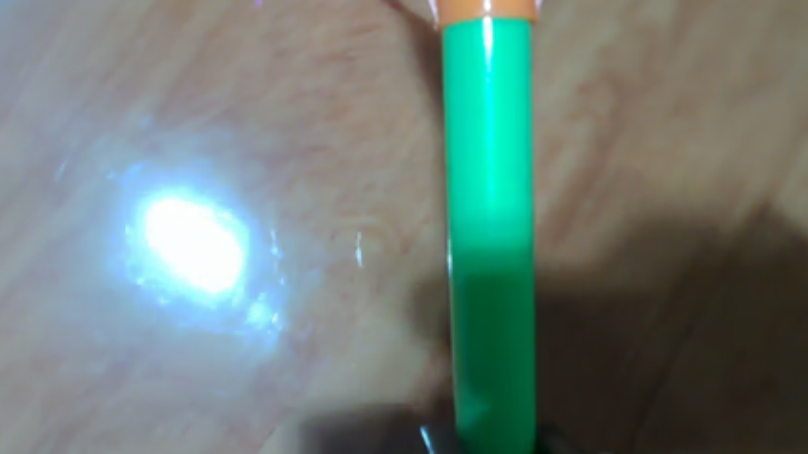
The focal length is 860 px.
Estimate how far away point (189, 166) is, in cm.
30.1
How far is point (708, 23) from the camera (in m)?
0.31
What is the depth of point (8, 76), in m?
0.30
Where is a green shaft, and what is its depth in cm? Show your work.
Position in the image: (487, 44)
Opposite edges: (451, 258), (533, 256)
Span in pixels = sqrt((533 - 451)^2 + (258 - 256)^2) = 82 px
True span: about 1.6 cm
Depth = focal length * true span / span in pixels = 860 * 1.6 / 82 = 16.8 cm
